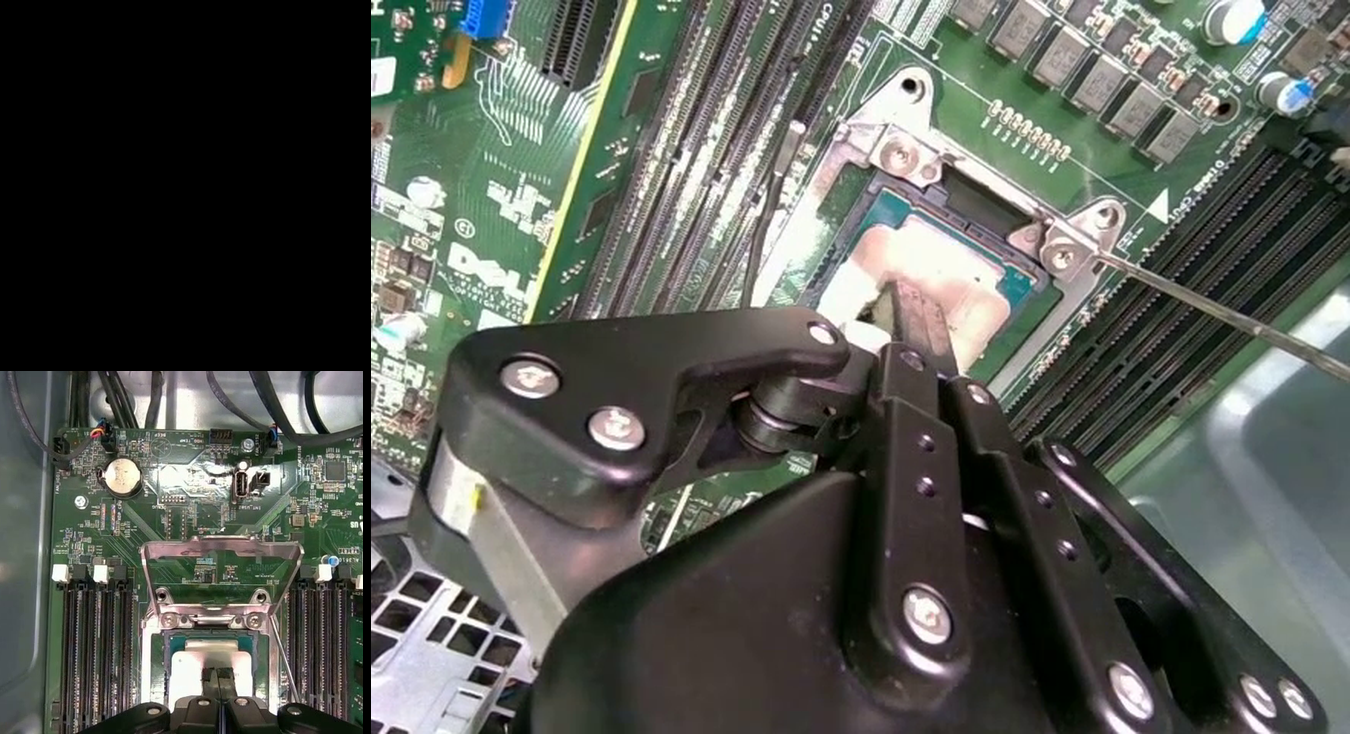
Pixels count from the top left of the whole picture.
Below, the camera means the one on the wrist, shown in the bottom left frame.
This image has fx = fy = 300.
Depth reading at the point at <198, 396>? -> 19.2 centimetres from the camera.
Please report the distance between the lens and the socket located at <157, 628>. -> Its depth is about 16.6 centimetres.
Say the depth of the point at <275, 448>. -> Close to 17.4 centimetres.
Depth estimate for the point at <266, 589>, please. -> Its depth is about 16.8 centimetres.
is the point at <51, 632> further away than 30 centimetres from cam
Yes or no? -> No.
